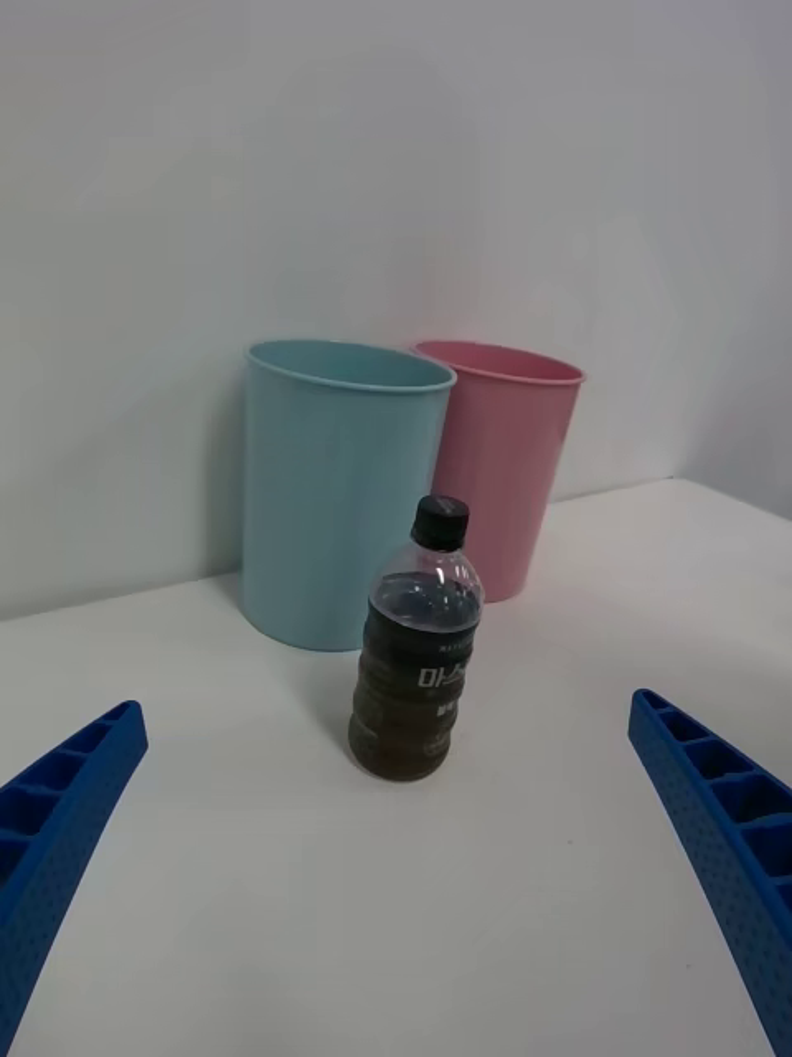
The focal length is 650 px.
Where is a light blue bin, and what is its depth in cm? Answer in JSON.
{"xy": [334, 459], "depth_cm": 45.7}
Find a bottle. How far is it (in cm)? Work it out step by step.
Location: (421, 621)
Edges: (364, 624), (470, 650)
Span in the image = √((470 - 364)² + (650 - 624)²) = 109 px
Physical span ≈ 6.5 cm
Depth = focal length · physical span / span in the image = 650 · 6.5 / 109 = 38.8 cm
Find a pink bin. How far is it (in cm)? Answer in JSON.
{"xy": [504, 431], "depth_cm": 54.9}
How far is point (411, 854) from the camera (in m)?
0.362
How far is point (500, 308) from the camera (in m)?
0.689
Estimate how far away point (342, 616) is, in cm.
51.7
